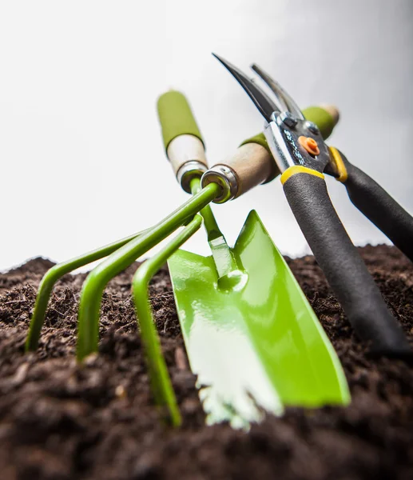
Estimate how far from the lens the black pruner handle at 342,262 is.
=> 23.8 centimetres
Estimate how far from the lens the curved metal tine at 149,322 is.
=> 20.6 centimetres
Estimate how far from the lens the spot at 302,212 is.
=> 26.6 centimetres
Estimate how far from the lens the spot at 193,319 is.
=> 24.8 centimetres
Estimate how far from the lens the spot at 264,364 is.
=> 21.3 centimetres
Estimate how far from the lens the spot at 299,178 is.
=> 28.0 centimetres
